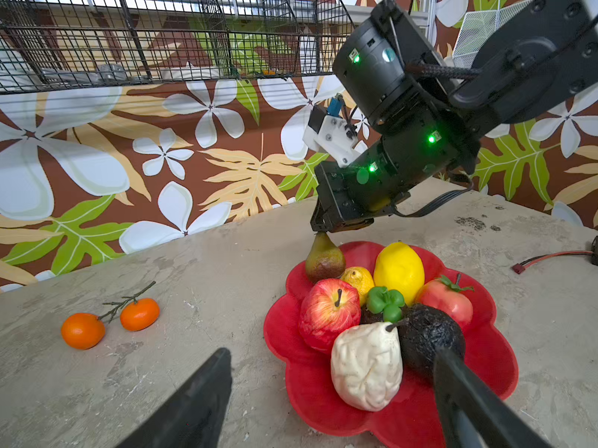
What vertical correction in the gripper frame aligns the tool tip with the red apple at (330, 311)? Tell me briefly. Move the gripper 10.4 centimetres down.
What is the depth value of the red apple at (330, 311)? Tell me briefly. 25.6 centimetres or so.
